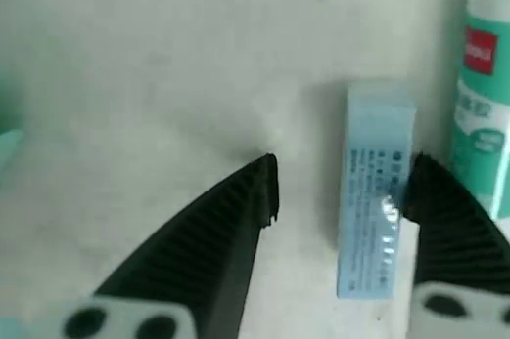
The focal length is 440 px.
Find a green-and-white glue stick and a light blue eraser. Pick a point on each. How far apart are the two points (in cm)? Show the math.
Green-and-white glue stick: pixel (508, 74), depth ~ 12.1 cm
Light blue eraser: pixel (376, 191), depth ~ 14.0 cm
Difference in the image plane ~ 4.8 cm
Depth difference = 14.0 - 12.1 = 1.9 cm
Total distance = sqrt(difference in the image plane**2 + depth difference**2) = sqrt(4.8**2 + 1.9**2) = 5.2 cm
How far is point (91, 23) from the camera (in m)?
0.14
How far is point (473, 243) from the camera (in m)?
0.10
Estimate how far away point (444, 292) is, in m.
0.09
